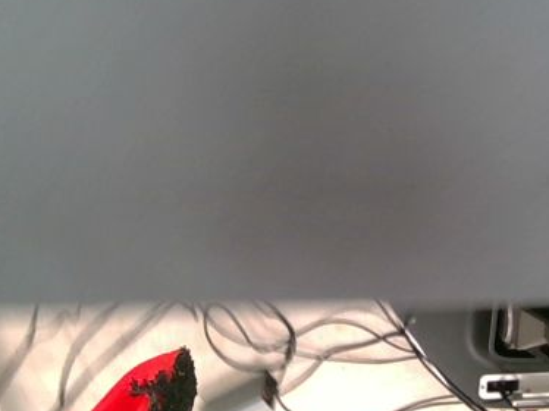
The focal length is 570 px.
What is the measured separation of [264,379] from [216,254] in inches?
49.23

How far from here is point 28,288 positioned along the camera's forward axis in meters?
0.276

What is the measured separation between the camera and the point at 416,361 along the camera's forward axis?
139.9 centimetres

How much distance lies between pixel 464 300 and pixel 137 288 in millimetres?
151

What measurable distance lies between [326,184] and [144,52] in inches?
3.34

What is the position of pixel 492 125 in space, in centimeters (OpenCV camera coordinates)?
(8.6, -3.2, 21.8)

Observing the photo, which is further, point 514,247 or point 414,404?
point 414,404

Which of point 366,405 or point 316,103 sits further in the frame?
point 366,405

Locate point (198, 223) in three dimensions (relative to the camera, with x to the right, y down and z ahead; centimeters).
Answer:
(-3.2, 0.8, 25.2)

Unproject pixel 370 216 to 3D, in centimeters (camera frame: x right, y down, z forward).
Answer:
(4.1, 0.5, 24.2)

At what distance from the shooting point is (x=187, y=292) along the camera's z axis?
26.8 cm

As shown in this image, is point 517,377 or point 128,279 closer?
point 128,279

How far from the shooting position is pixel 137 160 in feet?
0.796

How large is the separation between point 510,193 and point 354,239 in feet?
0.227

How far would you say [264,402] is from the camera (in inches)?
54.96

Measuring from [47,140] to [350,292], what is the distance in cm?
14.1

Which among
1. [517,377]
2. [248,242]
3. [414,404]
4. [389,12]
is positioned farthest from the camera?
[414,404]

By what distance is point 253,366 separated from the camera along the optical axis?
1.448 meters

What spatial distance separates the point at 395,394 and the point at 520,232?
4.357 ft

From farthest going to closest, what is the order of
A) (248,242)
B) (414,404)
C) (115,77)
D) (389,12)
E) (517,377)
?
(414,404)
(517,377)
(248,242)
(115,77)
(389,12)

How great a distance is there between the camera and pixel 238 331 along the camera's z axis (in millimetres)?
1402

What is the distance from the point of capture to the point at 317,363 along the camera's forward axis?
1.430 meters

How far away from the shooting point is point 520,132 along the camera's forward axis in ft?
0.715
